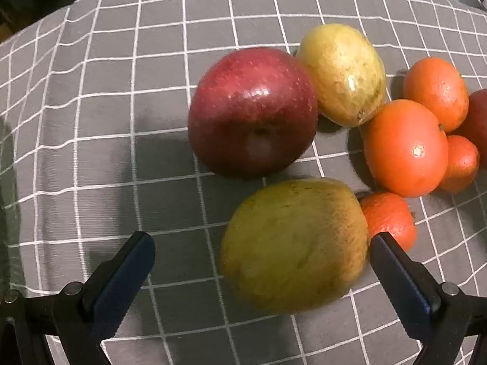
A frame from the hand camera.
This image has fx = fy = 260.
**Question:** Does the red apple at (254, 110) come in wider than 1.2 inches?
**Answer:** Yes.

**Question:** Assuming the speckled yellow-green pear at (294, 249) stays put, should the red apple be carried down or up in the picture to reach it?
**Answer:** Down.

